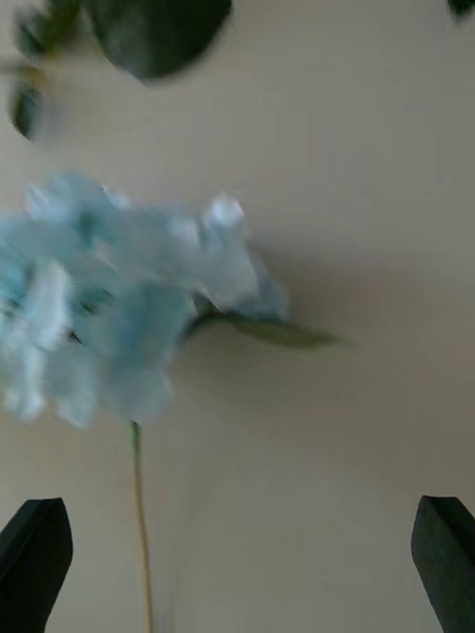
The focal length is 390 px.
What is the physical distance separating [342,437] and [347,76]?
0.186 m

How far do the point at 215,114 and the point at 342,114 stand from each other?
7.5cm

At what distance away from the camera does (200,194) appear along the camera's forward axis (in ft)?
0.759

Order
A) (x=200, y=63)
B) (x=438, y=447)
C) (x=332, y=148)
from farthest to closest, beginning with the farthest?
(x=200, y=63) > (x=332, y=148) > (x=438, y=447)

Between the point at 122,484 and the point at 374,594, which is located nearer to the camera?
the point at 374,594

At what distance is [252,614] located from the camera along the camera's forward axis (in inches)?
8.07

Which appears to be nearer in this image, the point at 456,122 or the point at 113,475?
the point at 456,122

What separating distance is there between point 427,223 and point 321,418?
108mm

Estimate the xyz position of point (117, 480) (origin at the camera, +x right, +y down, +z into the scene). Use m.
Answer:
(-0.072, 0.102, 0.243)

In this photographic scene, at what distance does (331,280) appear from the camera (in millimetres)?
199

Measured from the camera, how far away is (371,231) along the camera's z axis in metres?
0.193

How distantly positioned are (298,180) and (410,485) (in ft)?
0.531

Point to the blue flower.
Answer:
(110, 296)

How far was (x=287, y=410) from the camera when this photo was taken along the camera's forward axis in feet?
0.669

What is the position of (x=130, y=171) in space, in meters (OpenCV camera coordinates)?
(-0.067, -0.095, 0.252)

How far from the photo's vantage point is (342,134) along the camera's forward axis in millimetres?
201

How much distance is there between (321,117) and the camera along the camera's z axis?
0.206 metres

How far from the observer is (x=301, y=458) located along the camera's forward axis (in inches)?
7.87
